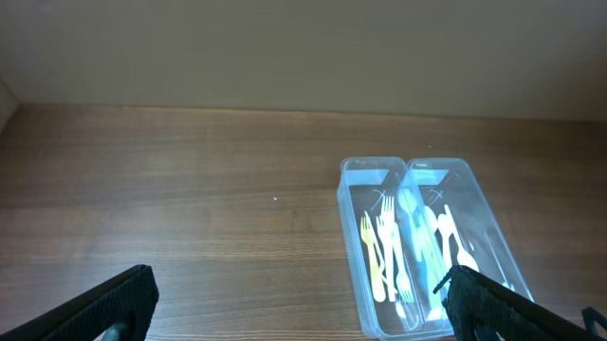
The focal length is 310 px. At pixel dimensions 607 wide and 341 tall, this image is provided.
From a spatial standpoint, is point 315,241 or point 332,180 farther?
point 332,180

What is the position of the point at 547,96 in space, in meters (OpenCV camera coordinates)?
(0.633, -0.195, 0.791)

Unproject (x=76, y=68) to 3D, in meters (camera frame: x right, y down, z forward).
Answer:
(-0.481, -0.217, 0.643)

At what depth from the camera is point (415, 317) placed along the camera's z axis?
0.537 m

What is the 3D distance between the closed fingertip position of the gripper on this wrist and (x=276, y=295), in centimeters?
47.8

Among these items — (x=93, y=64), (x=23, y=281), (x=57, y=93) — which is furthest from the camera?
(x=57, y=93)

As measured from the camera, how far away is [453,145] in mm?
783

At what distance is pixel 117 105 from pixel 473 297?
846 millimetres

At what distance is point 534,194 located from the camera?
0.722 m

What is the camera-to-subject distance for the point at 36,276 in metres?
0.513

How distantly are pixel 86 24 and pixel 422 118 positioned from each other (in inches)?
30.61

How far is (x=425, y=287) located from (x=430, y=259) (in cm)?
5.8

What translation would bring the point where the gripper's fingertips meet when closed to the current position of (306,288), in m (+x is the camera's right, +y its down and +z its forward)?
(0.006, 0.175, 0.452)

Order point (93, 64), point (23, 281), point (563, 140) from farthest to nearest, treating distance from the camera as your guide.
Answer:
point (563, 140), point (93, 64), point (23, 281)

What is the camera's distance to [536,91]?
0.775 metres

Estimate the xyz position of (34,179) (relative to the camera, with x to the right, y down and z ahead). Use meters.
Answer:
(-0.541, 0.017, 0.611)

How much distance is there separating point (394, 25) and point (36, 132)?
2.618ft

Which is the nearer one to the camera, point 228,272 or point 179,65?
point 228,272

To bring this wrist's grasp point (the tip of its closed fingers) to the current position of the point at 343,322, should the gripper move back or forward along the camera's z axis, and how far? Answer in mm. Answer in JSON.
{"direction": "forward", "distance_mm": 427}

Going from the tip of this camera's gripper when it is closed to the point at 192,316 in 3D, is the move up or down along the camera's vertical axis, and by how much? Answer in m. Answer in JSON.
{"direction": "down", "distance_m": 0.206}

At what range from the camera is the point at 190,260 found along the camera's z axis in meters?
0.553

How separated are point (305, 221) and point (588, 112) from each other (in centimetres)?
87.3

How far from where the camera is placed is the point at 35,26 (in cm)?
56.1

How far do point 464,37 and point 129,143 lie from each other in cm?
75.3

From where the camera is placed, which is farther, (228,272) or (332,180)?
(332,180)

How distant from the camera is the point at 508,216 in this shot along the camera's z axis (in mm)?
679

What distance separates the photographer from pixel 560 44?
2.149ft
